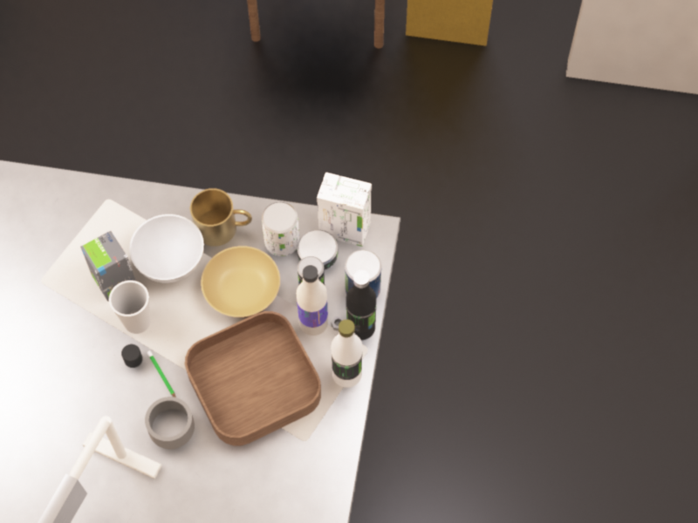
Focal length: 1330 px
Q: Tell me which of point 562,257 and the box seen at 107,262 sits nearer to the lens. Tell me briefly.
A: The closer one is the box seen at 107,262.
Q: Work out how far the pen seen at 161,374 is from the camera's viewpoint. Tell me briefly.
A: I'd say 2.67 m.
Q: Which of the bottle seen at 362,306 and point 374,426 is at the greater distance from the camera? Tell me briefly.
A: Point 374,426 sits farther back.
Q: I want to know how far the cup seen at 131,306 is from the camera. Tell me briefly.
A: Estimated at 2.72 m.
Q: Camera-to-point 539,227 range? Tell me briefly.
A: The camera is 3.80 m from point 539,227.
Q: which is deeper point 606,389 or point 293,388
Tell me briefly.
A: Farther: point 606,389
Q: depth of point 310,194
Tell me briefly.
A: Roughly 3.85 m.
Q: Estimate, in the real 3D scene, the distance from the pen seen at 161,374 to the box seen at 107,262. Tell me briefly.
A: I'd say 0.25 m.
